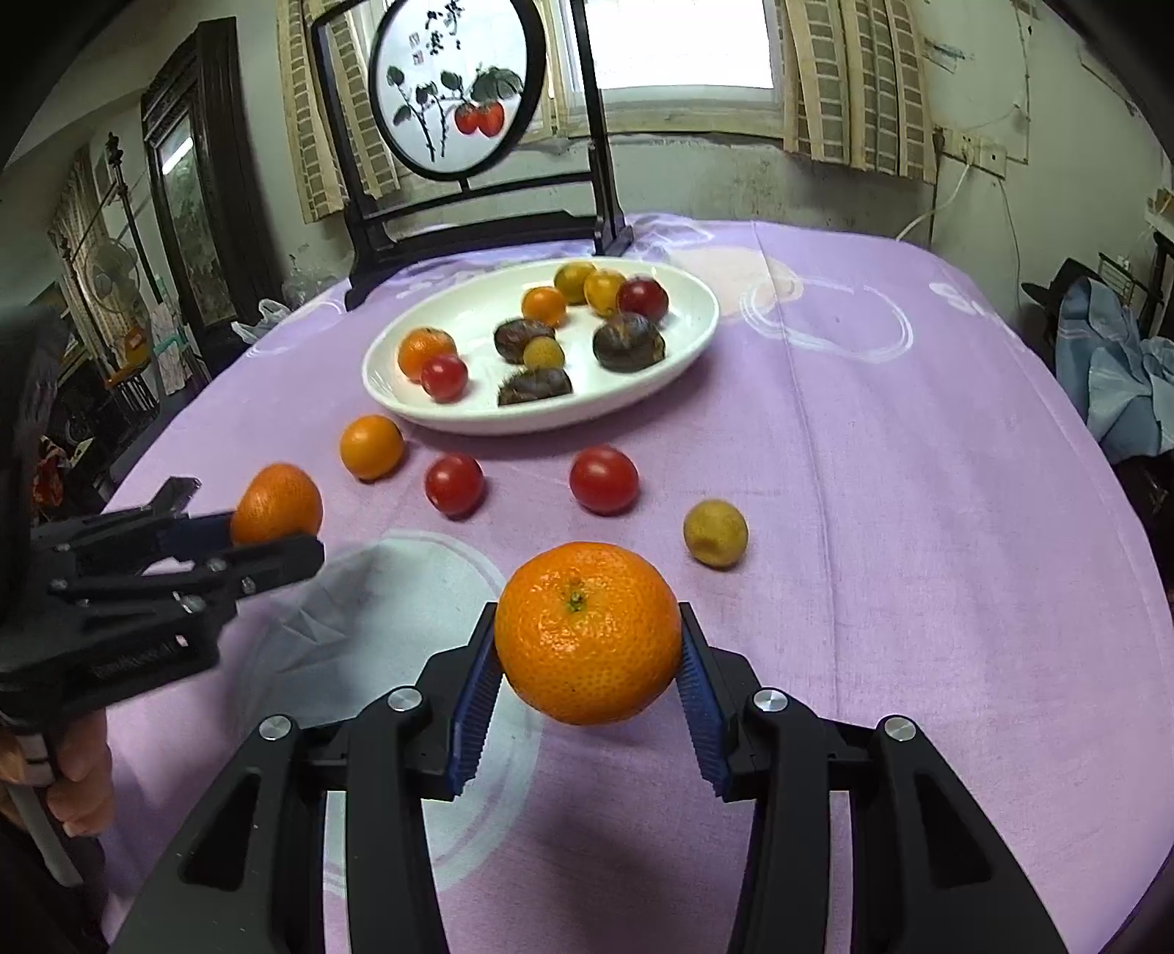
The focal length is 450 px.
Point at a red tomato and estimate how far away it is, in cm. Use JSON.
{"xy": [605, 481], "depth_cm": 19.8}
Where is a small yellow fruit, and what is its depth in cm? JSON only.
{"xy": [715, 528], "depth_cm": 17.2}
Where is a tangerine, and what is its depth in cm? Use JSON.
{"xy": [588, 621], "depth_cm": 9.1}
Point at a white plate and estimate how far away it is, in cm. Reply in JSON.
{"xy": [470, 310], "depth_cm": 37.4}
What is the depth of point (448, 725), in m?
0.071
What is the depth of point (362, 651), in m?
0.173
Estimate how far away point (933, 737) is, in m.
0.112
